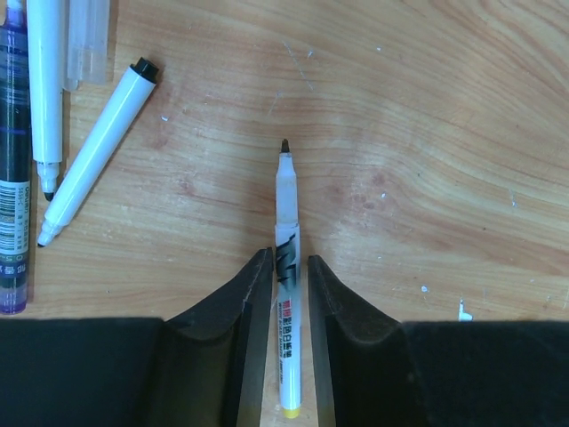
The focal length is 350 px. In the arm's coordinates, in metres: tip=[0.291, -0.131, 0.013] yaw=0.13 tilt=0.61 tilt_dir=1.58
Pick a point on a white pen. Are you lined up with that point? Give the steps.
White pen: pixel (137, 84)
Where the gripper would land if lowered vertically: (288, 259)
Gap right in the picture ~ -0.054 m
Gap up in the picture ~ 0.069 m
Picture right, in the arm's axes = (cos(yaw), sin(yaw)) = (cos(0.13), sin(0.13)) = (0.992, 0.130)
Picture up, in the arm's axes = (-sin(yaw), cos(yaw)) = (-0.130, 0.992)
Move = gap right * picture right + gap up * picture up = -0.054 * (0.992, 0.130) + 0.069 * (-0.130, 0.992) = (-0.063, 0.061) m
Goal = tip + move = (0.291, -0.131) + (-0.063, 0.061) = (0.228, -0.070) m
Distance to move = sqrt((-0.063)**2 + 0.061**2) = 0.088 m
Lined up (within 0.02 m)? 0.088 >= 0.02, so no
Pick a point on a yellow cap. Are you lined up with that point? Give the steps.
Yellow cap: pixel (291, 414)
Where the gripper would land if lowered vertically: (288, 259)
Gap right in the picture ~ 0.002 m
Gap up in the picture ~ -0.083 m
Picture right, in the arm's axes = (cos(yaw), sin(yaw)) = (cos(0.13), sin(0.13)) = (0.992, 0.130)
Picture up, in the arm's axes = (-sin(yaw), cos(yaw)) = (-0.130, 0.992)
Move = gap right * picture right + gap up * picture up = 0.002 * (0.992, 0.130) + (-0.083) * (-0.130, 0.992) = (0.013, -0.082) m
Goal = tip + move = (0.291, -0.131) + (0.013, -0.082) = (0.304, -0.213) m
Distance to move = sqrt(0.013**2 + (-0.082)**2) = 0.083 m
Lined up (within 0.02 m)? 0.083 >= 0.02, so no
